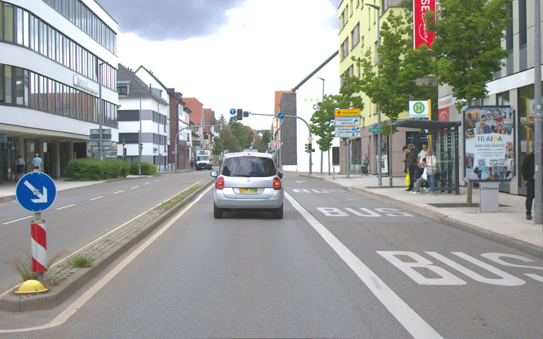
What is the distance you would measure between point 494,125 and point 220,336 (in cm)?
1622

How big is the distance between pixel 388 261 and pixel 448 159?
67.9 ft

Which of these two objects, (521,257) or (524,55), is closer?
(521,257)

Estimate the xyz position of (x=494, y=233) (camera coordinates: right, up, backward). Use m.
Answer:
(4.18, -1.25, -18.02)

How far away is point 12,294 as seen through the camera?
10.5 meters

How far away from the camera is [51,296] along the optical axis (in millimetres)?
9570

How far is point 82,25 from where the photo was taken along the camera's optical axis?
247ft

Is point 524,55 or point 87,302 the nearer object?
point 87,302

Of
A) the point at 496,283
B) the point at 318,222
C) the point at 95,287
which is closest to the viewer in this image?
the point at 95,287

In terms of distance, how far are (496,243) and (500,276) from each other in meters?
4.83

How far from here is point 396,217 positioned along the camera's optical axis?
24.0 m

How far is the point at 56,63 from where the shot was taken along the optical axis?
65.3 m

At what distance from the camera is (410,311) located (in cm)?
955

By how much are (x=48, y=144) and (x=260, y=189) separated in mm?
45523

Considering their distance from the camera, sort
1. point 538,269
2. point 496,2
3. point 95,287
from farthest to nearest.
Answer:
1. point 496,2
2. point 538,269
3. point 95,287

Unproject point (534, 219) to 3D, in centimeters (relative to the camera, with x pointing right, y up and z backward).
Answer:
(579, -116, -2122)

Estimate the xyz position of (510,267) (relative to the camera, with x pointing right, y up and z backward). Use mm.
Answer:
(3396, -1415, -13648)

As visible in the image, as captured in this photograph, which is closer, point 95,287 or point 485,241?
point 95,287

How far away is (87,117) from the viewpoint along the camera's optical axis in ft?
253

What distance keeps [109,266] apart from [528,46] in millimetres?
21401

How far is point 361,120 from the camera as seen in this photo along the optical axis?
5971cm

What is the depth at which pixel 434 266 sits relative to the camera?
533 inches

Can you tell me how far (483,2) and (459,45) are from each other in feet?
4.62
